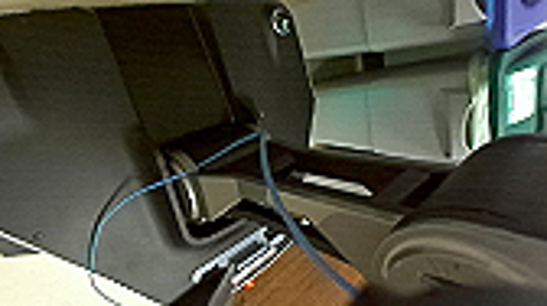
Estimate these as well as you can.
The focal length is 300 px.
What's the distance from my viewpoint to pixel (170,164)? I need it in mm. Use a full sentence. Pixel (170,164) sits 458 mm from the camera.
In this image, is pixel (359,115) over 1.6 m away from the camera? No.
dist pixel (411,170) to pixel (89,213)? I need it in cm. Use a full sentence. distance from pixel (411,170) to pixel (89,213) is roughly 44.0 cm
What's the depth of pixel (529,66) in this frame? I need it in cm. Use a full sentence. Looking through the camera, pixel (529,66) is about 63.2 cm away.
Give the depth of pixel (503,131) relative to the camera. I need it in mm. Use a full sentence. In camera coordinates, pixel (503,131) has a depth of 621 mm.
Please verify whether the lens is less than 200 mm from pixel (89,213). No.
